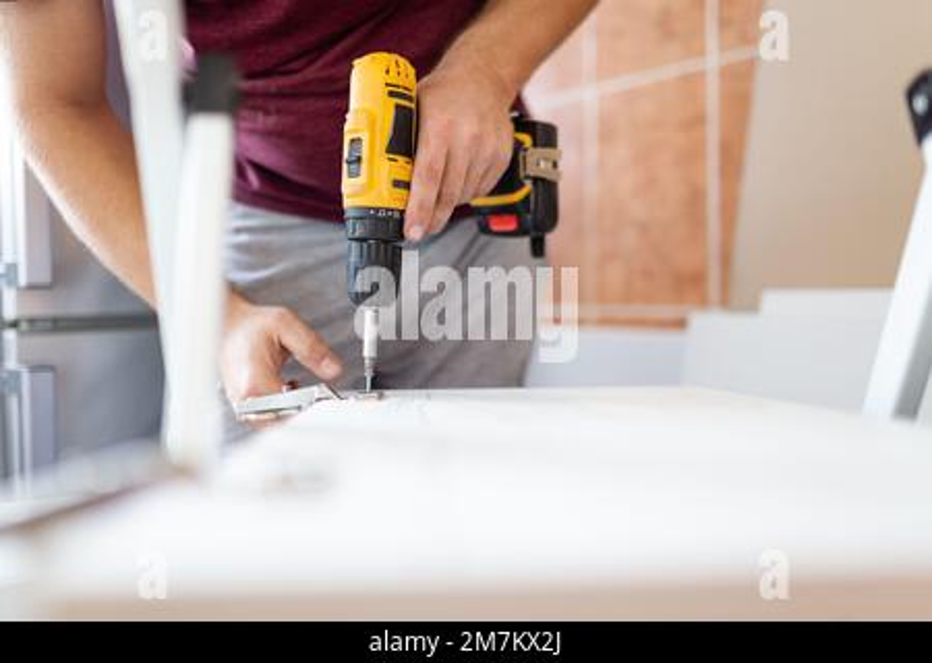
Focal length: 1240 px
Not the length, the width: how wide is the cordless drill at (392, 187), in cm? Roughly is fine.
19
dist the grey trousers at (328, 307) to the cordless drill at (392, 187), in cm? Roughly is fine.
29
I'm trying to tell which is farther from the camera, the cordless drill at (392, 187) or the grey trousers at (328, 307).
grey trousers
